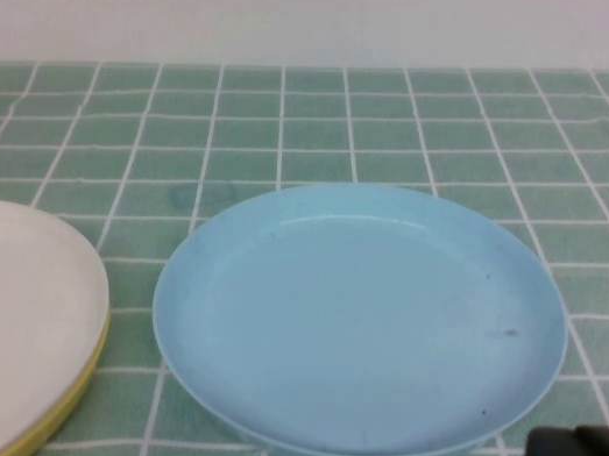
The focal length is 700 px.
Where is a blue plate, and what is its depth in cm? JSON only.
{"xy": [359, 318], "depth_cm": 34.2}
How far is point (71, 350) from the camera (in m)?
0.32
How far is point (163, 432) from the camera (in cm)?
29.4
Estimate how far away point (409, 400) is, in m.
0.31
